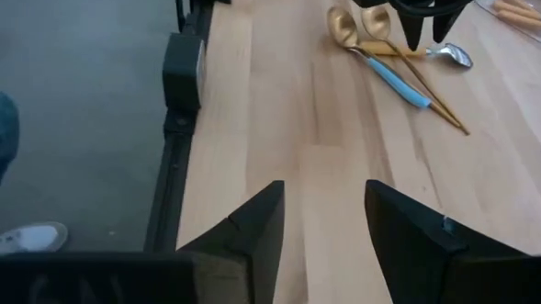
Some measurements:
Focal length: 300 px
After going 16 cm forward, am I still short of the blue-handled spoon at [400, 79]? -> Yep.
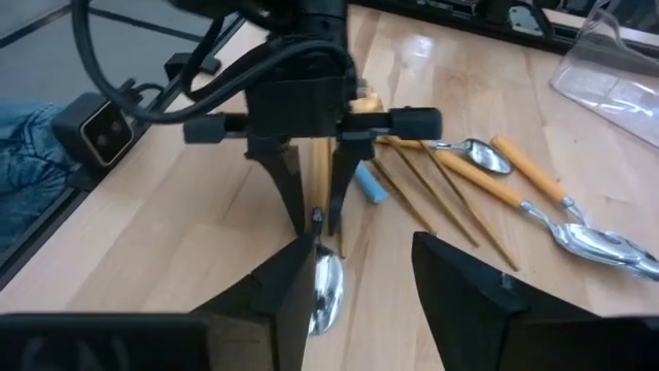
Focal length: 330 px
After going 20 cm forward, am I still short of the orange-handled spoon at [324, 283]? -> Nope.
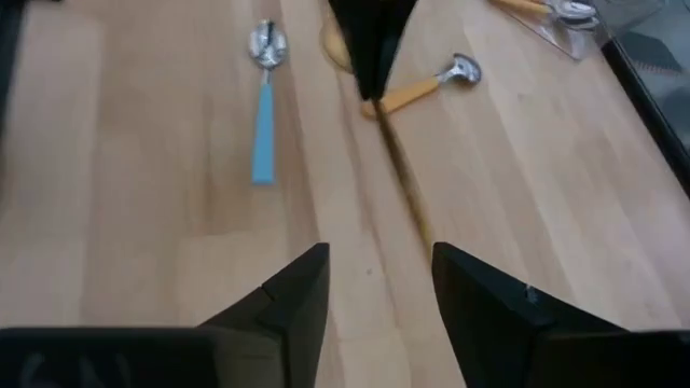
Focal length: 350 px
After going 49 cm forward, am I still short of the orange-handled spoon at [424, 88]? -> Nope.
